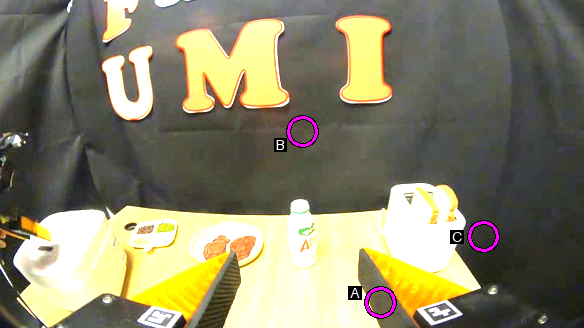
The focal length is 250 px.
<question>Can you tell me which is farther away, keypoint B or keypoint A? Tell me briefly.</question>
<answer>Probably keypoint B.</answer>
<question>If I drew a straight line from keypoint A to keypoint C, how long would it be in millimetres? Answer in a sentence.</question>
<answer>I get 999 mm.</answer>
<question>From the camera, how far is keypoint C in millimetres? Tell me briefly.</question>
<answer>Roughly 738 mm from the viewpoint.</answer>
